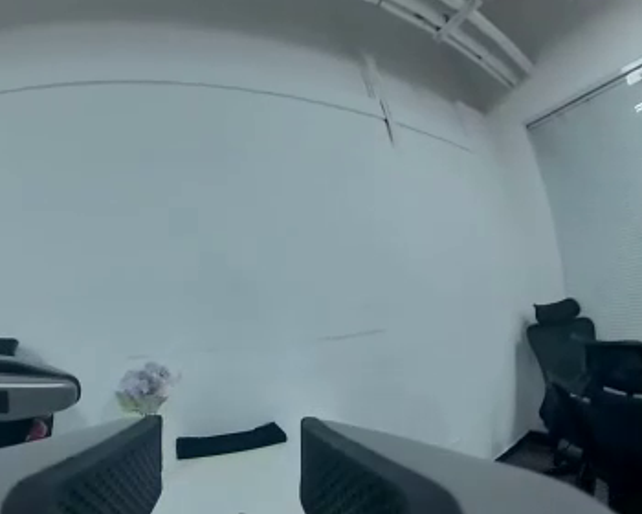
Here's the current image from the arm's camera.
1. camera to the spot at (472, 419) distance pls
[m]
1.37 m
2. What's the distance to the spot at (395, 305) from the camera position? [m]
1.19 m
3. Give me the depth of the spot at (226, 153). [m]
0.94 m
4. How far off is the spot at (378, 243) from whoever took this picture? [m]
1.20 m
